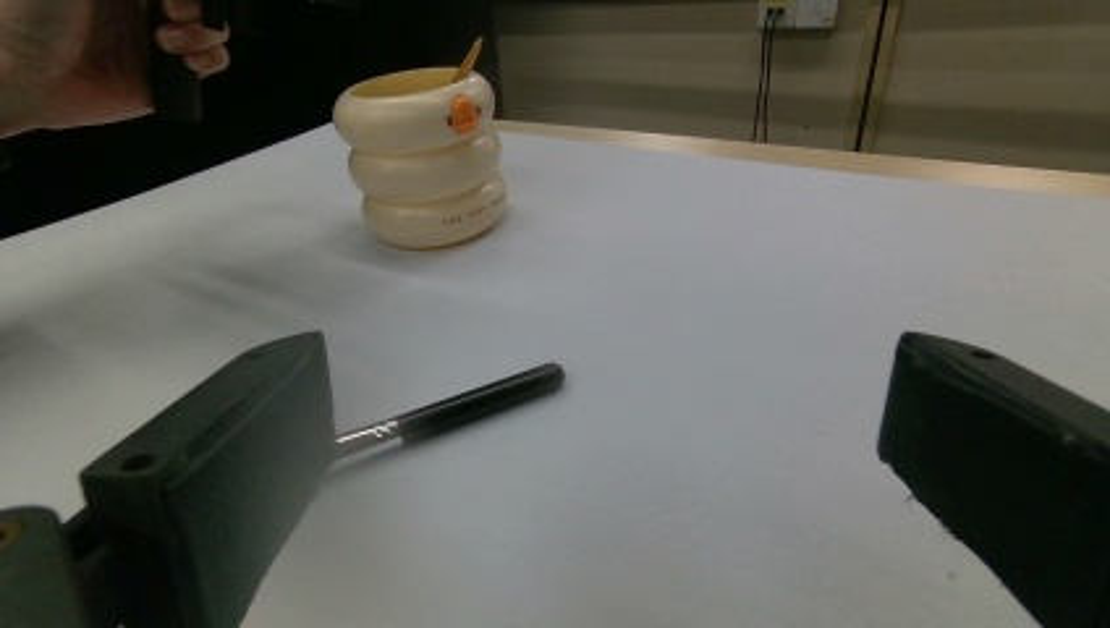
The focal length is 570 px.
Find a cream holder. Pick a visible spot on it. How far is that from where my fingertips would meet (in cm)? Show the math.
Where the fingertips would meet: at (599, 346), depth ≈ 11.2 cm
Cream holder: at (409, 119), depth ≈ 32.8 cm
Ahead = object depth - fingertip depth = 32.8 - 11.2 = 21.6 cm
Right of the fingertips ≈ -9.3 cm
Down from the fingertips ≈ -11.9 cm
Straight-line distance = sqrt(ahead^2 + right^2 + down^2) = sqrt(21.6^2 + (-9.3)^2 + (-11.9)^2) = 26.4 cm
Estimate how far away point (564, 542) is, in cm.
19.1
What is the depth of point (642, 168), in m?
0.464
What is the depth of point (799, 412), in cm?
22.7
